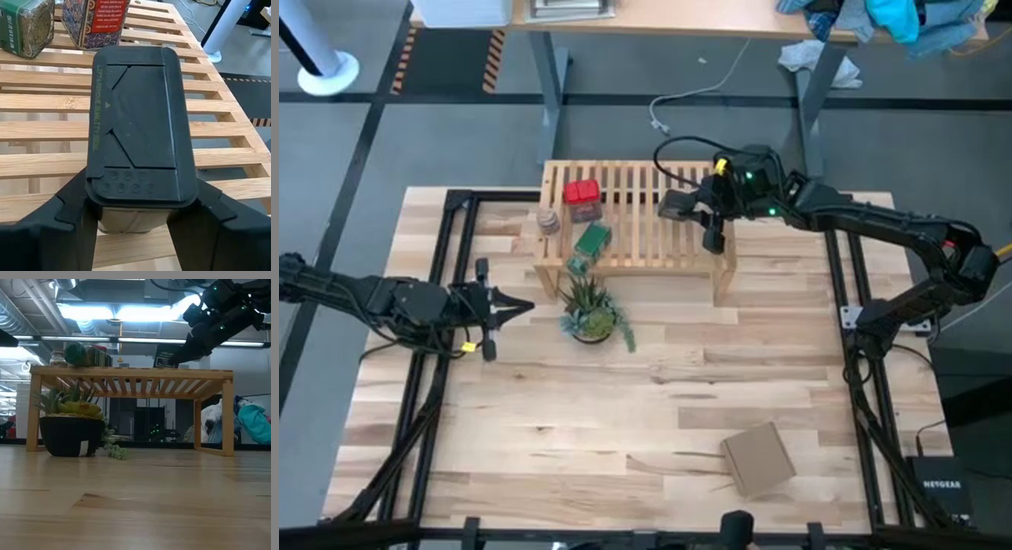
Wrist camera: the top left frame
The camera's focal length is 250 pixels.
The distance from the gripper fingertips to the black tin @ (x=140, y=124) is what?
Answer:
Approximately 4.3 cm.
